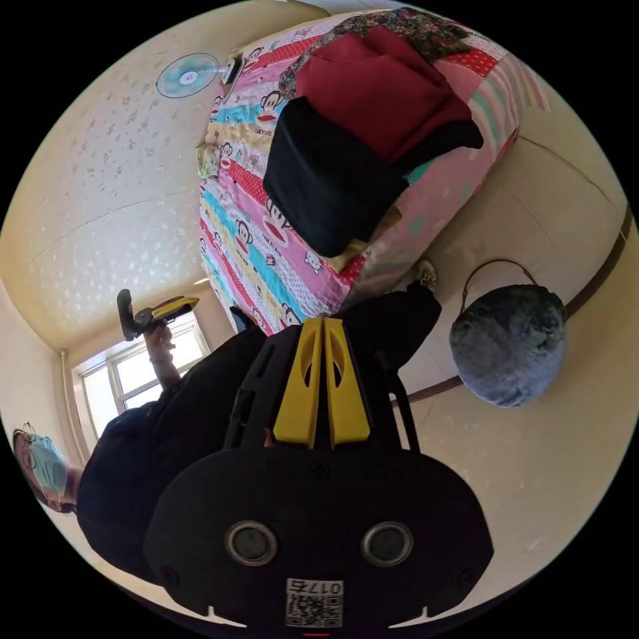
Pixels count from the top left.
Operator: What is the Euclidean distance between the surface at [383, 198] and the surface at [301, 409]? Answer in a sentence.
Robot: Measured point to point, the surface at [383, 198] and the surface at [301, 409] are 18.2 centimeters apart.
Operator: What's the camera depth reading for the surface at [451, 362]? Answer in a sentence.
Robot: The range from the camera to the surface at [451, 362] is 48.7 centimeters.
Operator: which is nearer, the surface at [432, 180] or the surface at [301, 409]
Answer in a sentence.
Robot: Depth-wise, of the surface at [432, 180] and the surface at [301, 409], the nearer is the surface at [301, 409].
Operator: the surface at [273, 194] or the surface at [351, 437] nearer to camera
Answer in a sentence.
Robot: Of the surface at [351, 437] and the surface at [273, 194], the one nearer the lens is the surface at [351, 437].
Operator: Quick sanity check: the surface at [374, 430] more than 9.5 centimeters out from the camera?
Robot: nope
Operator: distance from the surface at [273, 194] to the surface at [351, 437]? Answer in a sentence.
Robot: Measured point to point, the surface at [273, 194] and the surface at [351, 437] are 27.5 centimeters apart.
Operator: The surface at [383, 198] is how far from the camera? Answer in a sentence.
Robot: The distance from the camera to the surface at [383, 198] is 14.3 centimeters.
